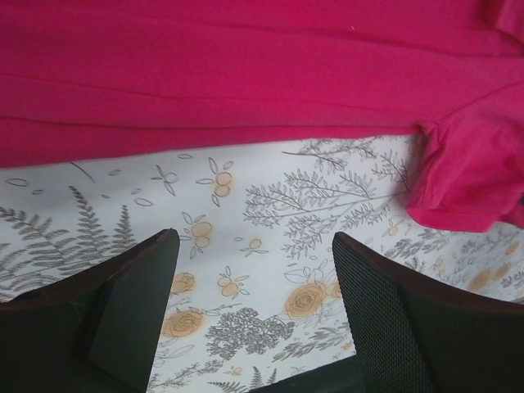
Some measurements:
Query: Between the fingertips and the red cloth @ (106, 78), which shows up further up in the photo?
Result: the red cloth @ (106, 78)
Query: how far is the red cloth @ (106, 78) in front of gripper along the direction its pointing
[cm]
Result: roughly 4.4 cm
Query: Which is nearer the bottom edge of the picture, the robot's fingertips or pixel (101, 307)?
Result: pixel (101, 307)
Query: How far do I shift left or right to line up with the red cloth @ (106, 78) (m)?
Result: left 0.062 m
